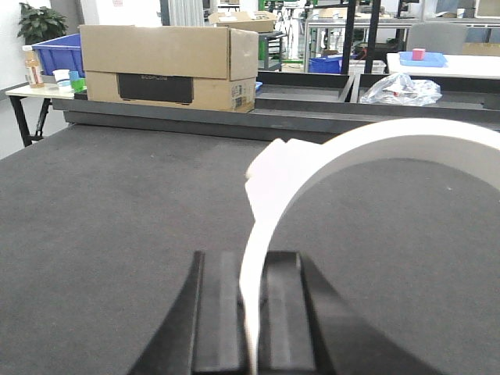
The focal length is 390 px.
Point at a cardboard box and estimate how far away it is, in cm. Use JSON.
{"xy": [169, 67], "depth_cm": 108.7}
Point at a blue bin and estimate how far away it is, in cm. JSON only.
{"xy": [57, 48], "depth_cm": 184.5}
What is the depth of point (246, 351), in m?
0.080
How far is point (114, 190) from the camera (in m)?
0.834
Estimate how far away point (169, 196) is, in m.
0.804
